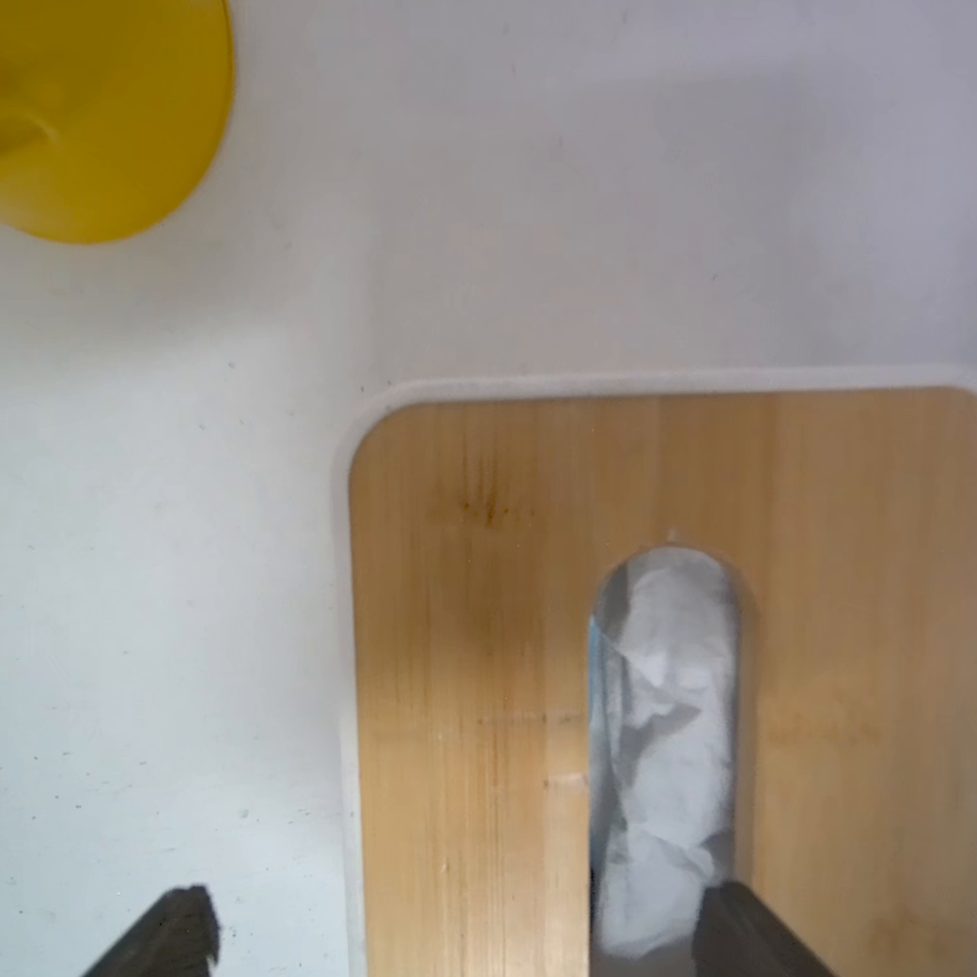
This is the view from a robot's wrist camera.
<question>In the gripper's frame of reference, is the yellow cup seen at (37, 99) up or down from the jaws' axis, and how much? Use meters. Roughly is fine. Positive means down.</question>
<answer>-0.10</answer>
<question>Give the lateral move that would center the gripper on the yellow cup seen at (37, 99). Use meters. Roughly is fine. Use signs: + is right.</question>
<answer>-0.07</answer>
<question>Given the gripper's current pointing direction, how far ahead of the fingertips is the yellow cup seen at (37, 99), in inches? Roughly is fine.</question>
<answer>3</answer>
